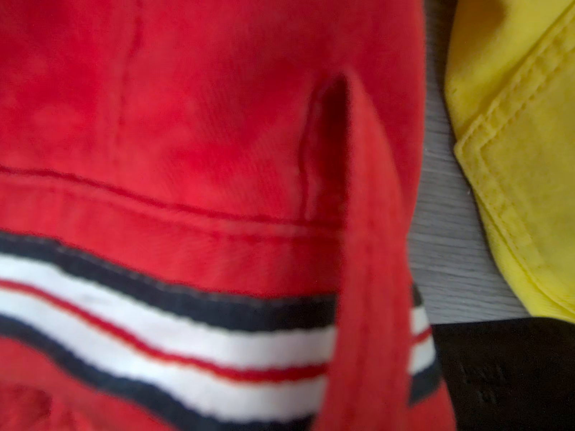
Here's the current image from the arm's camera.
(1) Depth to the spot at 511,153, please. Measure in centimeters. Just the number.
Solution: 9
(2) which one closer to camera, the spot at 547,92 or the spot at 464,162?
Solution: spot at 547,92
(3) What distance separates the spot at 469,29 from the camera? Measure in centimeters. Just the number.
Solution: 9
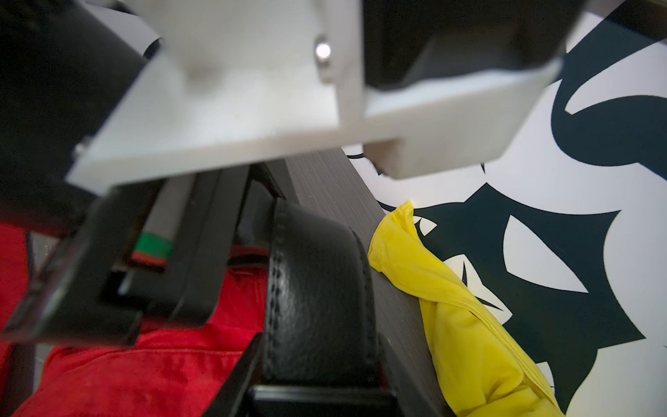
(4) Depth to the spot at 565,321, please. Measure in centimeters. Just the number.
Solution: 31
(5) which one closer to camera, the spot at 263,354 or the spot at 419,345?
Solution: spot at 263,354
(6) What distance separates the spot at 562,169 from the camera? Measure in centimeters. Just the number.
Solution: 30
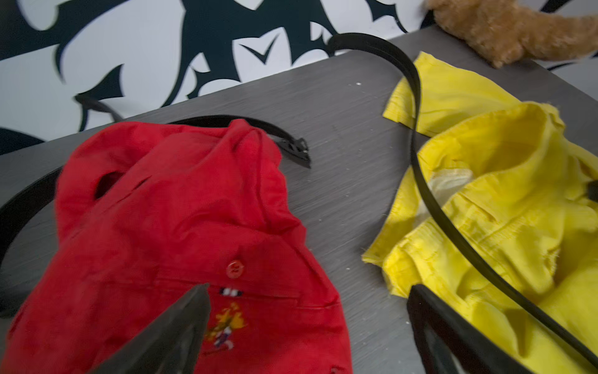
(7) Depth to the spot at 64,323, please. Measure in centimeters. Just the number.
Solution: 14
(8) which one closer to camera, the red trousers @ 168,211 or the spot at 511,175?
Solution: red trousers @ 168,211
(9) What distance separates the spot at 405,311 from the camera? Measure in centimeters. Just the number.
Solution: 24
